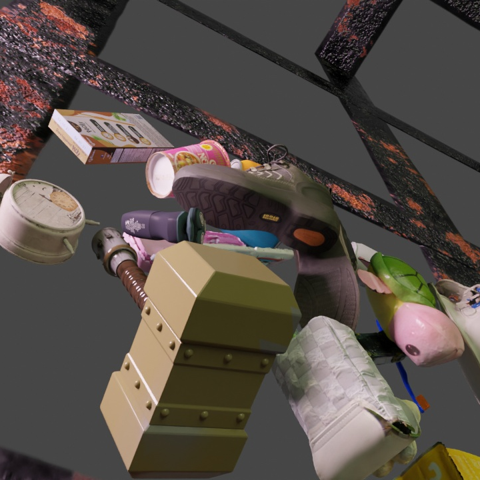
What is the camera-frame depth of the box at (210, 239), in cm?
81.2
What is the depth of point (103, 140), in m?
0.98
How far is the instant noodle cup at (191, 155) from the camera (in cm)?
96.0
